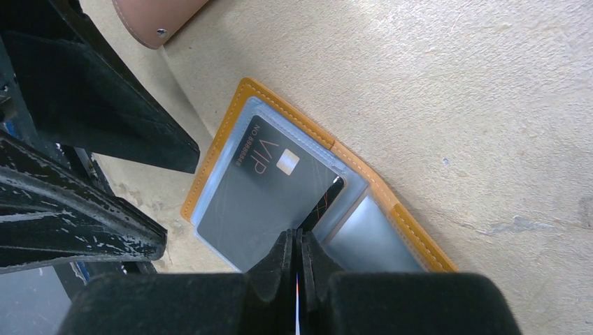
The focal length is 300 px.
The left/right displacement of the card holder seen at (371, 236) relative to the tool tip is 3.4 centimeters to the right.
